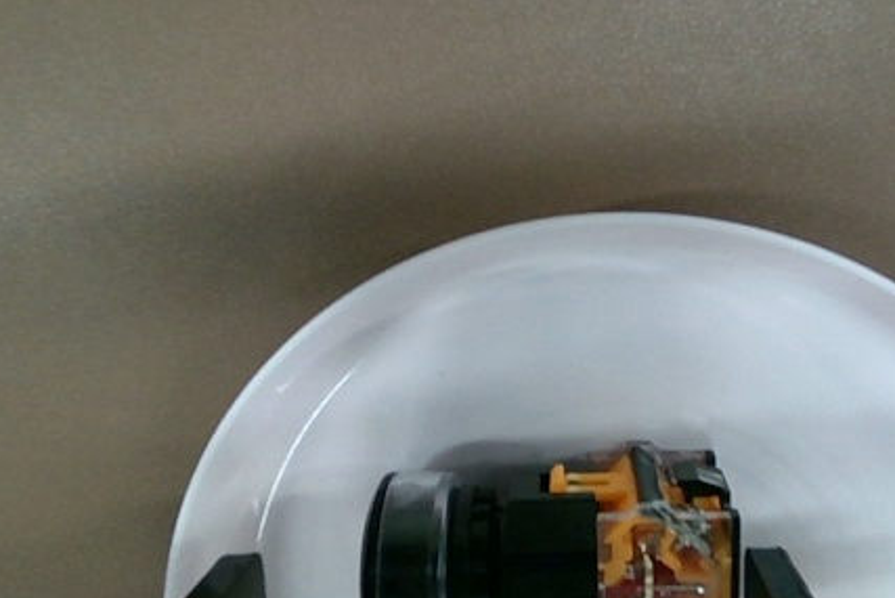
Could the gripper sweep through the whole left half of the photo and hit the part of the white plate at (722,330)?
No
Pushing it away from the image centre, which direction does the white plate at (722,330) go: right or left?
Right
